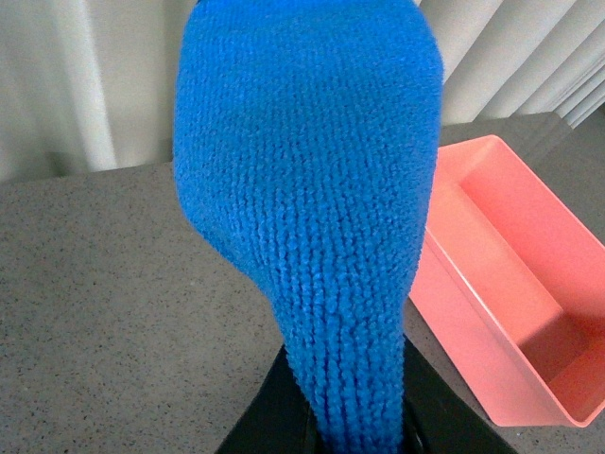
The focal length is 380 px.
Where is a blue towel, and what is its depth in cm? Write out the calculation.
Location: (309, 98)
Opposite edges: (186, 215), (422, 229)
Size in the image = √((422 − 186)² + (229 − 215)²) = 236 px
True size ≈ 5.8 cm
Depth = focal length × true size / size in the image = 380 × 5.8 / 236 = 9.3 cm
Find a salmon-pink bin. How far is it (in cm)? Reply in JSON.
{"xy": [509, 286], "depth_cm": 53.1}
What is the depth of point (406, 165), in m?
0.087
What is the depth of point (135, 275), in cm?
41.2
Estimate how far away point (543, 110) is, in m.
0.878
